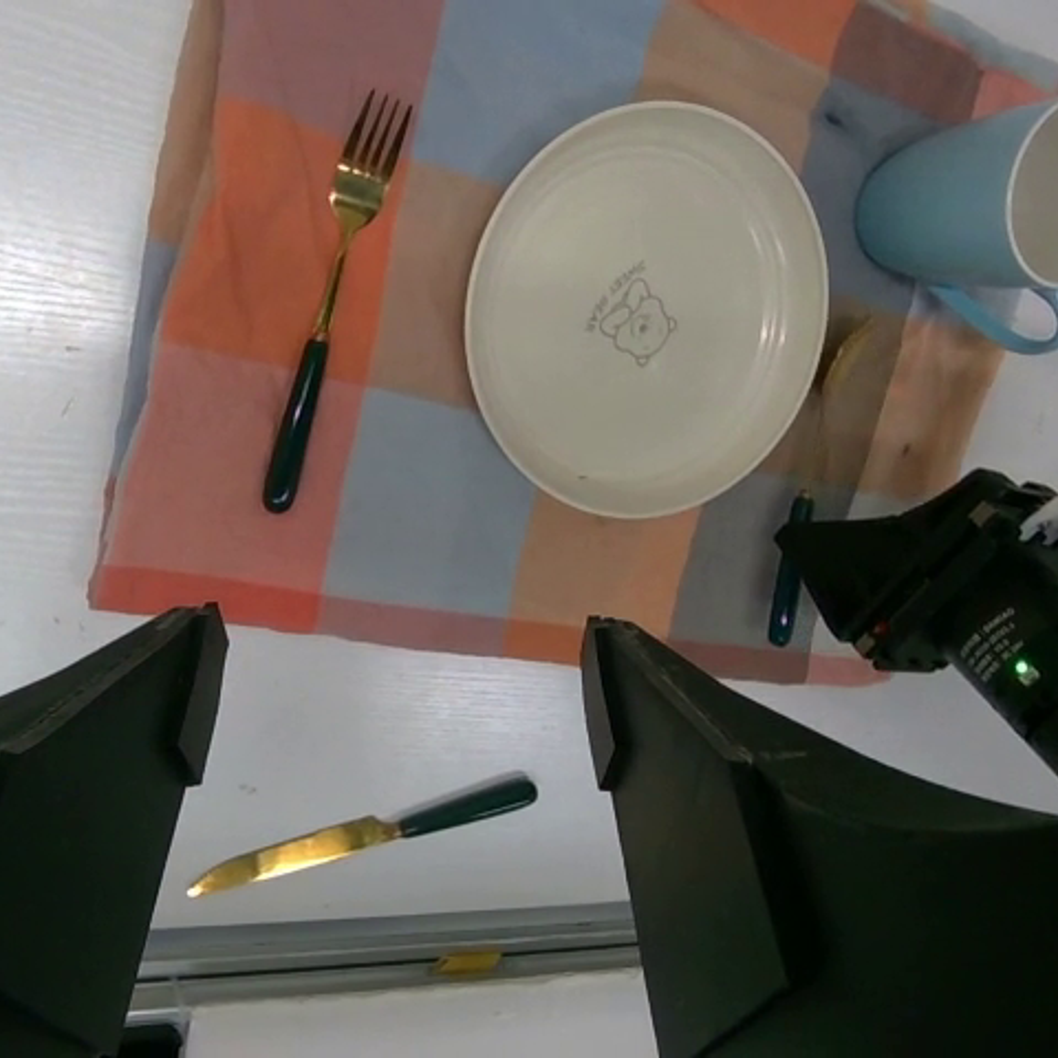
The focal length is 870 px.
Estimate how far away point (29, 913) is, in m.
0.09
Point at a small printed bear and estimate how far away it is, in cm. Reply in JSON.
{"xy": [631, 336], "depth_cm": 44.2}
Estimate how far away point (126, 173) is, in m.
0.36
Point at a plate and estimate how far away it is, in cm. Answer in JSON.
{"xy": [697, 417], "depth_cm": 46.5}
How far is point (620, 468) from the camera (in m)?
0.46
